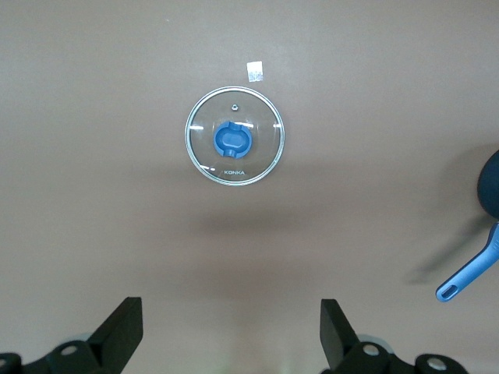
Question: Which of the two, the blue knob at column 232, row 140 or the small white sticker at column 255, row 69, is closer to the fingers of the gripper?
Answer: the blue knob

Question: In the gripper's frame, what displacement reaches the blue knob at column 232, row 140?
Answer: 2.1 cm left / 11.3 cm up / 33.0 cm forward

